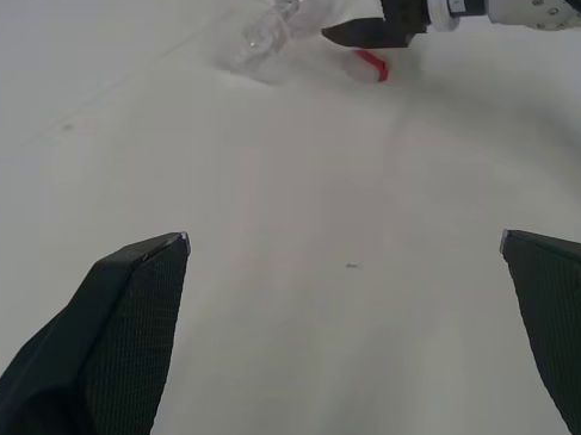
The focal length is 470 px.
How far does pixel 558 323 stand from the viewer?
0.079 metres

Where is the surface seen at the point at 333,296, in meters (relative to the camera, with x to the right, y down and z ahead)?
(0.022, 0.039, 0.240)

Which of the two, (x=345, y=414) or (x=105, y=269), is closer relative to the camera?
(x=105, y=269)

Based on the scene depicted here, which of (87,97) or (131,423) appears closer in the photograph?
(131,423)

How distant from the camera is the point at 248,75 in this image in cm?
37.8

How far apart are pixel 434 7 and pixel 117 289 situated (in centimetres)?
29.9

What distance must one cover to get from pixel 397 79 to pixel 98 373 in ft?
1.228

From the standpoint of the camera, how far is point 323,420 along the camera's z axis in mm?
192

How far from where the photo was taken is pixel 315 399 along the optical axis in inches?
7.78

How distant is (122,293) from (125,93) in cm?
31.5

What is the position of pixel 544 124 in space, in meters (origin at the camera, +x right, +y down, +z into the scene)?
(0.202, -0.074, 0.365)

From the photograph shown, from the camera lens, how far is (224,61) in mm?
390

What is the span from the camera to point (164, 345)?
8.7 centimetres

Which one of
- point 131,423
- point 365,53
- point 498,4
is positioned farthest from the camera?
point 365,53

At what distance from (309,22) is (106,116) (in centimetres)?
20.8

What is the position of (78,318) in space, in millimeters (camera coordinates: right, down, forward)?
(-29, 14, 66)

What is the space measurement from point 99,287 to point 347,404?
152mm

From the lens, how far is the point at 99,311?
0.067 m

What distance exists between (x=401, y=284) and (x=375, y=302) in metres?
0.019

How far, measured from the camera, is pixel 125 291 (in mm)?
72

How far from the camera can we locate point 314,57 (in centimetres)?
40.2

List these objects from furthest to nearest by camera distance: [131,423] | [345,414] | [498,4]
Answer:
[498,4] → [345,414] → [131,423]

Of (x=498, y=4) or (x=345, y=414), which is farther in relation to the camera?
(x=498, y=4)
